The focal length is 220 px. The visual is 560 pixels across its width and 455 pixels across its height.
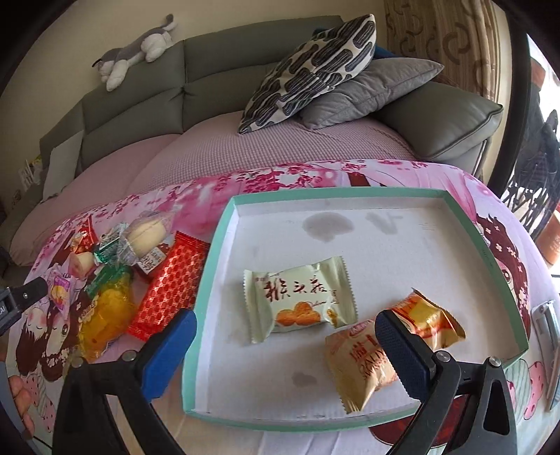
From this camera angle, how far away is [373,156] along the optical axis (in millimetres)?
383

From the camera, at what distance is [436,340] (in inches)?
4.58

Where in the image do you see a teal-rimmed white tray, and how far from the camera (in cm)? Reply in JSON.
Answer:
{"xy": [209, 290], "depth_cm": 18.0}

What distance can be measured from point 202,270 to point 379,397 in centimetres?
19.4

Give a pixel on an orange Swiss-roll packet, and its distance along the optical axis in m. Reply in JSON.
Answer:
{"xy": [364, 364], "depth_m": 0.105}

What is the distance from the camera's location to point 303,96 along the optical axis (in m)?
0.39

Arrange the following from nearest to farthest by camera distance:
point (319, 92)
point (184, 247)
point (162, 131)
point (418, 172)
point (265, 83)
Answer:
point (184, 247) → point (418, 172) → point (319, 92) → point (265, 83) → point (162, 131)

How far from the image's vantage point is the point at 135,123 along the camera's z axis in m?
0.73

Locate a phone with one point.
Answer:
(546, 336)

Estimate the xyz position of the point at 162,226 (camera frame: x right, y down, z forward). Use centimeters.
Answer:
(-14.5, -2.4, 22.7)

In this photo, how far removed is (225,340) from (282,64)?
1.821 feet

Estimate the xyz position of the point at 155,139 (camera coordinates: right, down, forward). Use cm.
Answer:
(-56.3, -47.1, 73.6)

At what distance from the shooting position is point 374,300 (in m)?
0.17

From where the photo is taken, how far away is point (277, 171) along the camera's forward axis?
0.33 m

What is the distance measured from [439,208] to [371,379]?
251 mm

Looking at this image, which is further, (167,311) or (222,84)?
(222,84)

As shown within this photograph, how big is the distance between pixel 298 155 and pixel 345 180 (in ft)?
0.42

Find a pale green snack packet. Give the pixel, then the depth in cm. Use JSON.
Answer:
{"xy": [298, 300], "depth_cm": 16.1}

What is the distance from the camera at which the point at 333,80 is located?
351 millimetres

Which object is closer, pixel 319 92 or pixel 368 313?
pixel 368 313

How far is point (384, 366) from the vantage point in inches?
3.99
